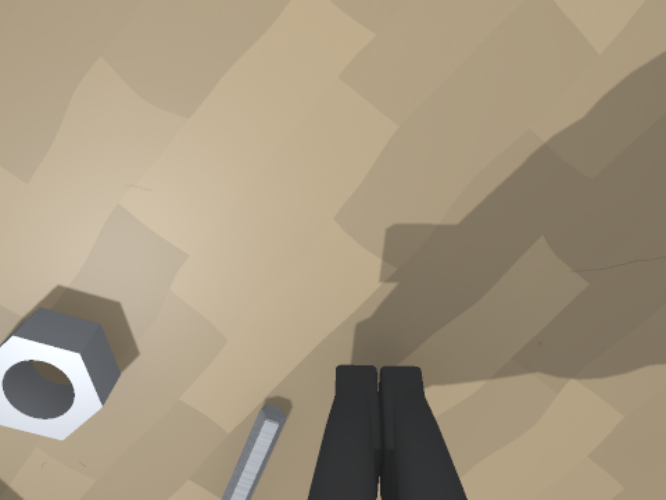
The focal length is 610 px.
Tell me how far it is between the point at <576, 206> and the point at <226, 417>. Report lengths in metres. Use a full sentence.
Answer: The straight-line distance between the point at <576, 206> and the point at <226, 417> is 0.101 meters.
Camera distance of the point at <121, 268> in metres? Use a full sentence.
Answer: Along the camera's viewing axis, the point at <121, 268> is 0.144 meters out.
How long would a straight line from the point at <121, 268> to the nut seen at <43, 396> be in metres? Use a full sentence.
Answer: The Euclidean distance from the point at <121, 268> to the nut seen at <43, 396> measures 0.039 meters.
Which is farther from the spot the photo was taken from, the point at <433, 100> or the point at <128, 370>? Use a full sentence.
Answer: Out of the point at <433, 100> and the point at <128, 370>, the one further from the camera is the point at <128, 370>.
